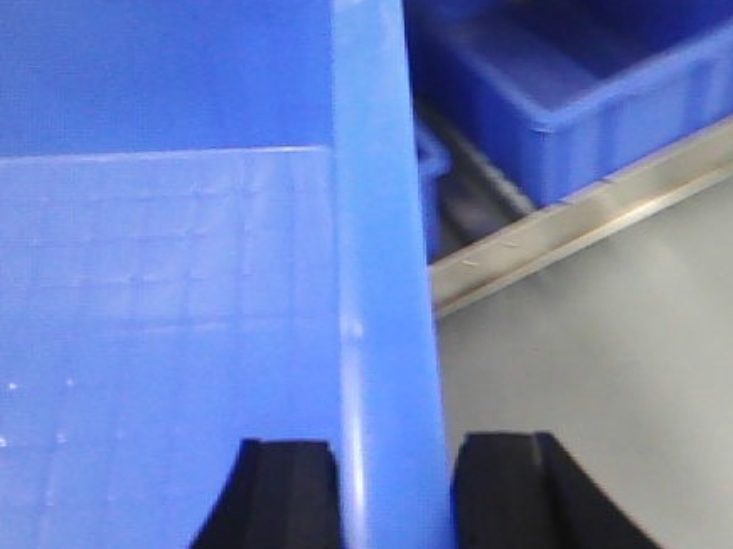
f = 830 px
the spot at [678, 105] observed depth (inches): 39.8
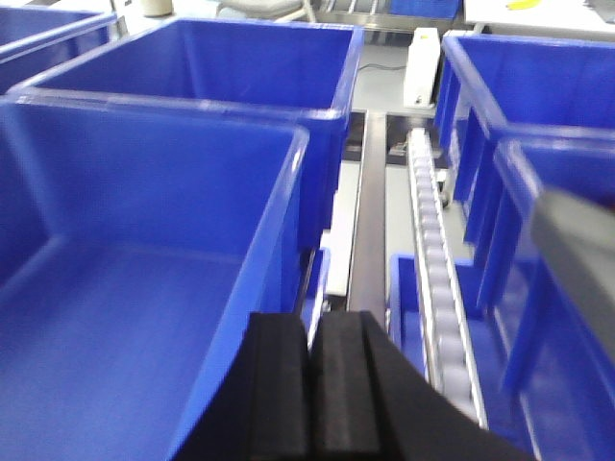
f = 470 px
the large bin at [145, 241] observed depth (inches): 21.0
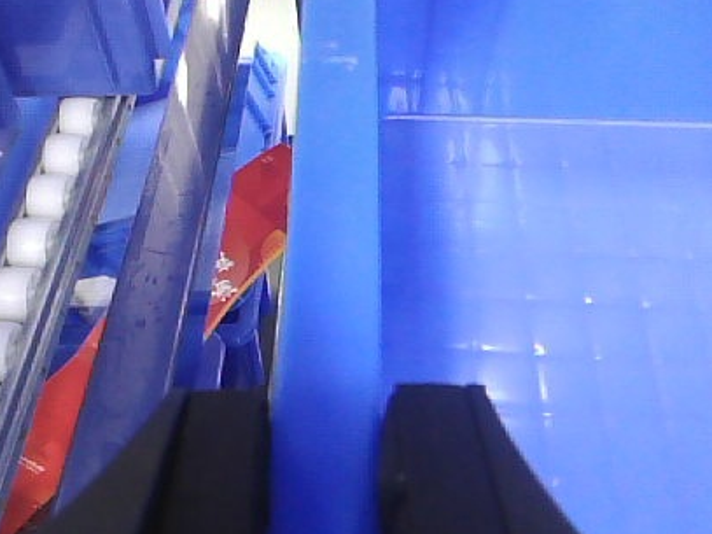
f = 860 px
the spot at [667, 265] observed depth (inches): 13.0
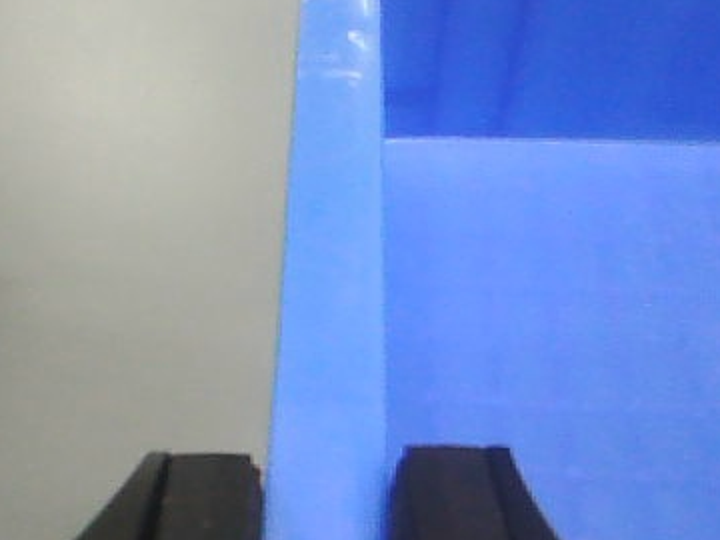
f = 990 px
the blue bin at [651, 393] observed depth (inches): 12.3
